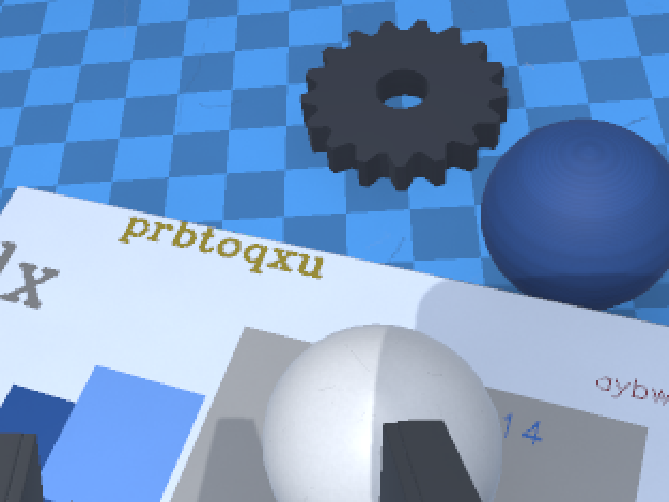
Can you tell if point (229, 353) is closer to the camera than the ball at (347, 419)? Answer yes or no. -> no
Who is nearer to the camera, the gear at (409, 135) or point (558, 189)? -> point (558, 189)
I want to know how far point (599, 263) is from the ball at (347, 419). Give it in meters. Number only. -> 0.079
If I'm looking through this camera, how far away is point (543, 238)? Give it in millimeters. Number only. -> 228
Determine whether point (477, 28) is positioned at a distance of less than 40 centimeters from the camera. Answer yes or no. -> yes
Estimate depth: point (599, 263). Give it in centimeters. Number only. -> 22.7
